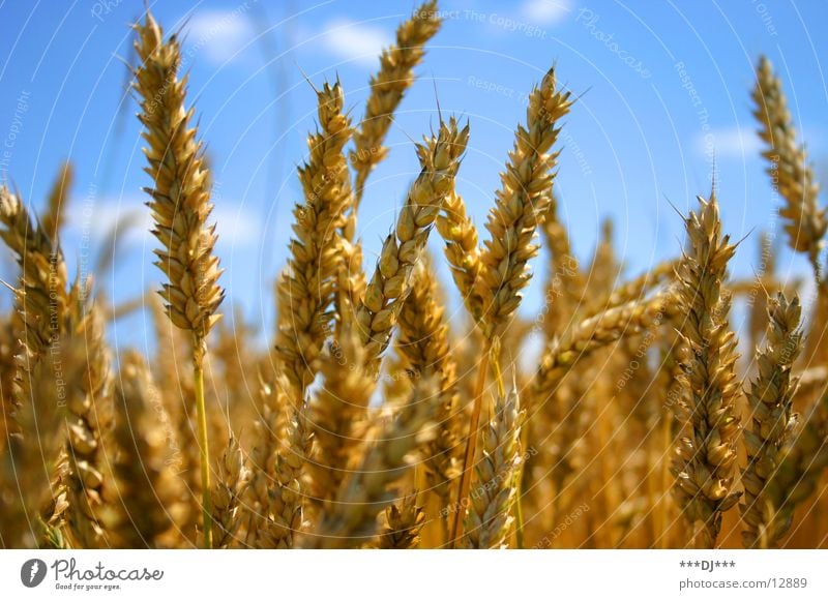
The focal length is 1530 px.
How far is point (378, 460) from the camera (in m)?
0.33
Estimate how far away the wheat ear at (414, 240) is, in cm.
39.4
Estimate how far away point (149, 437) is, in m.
0.35
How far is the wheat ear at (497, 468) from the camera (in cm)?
39.4
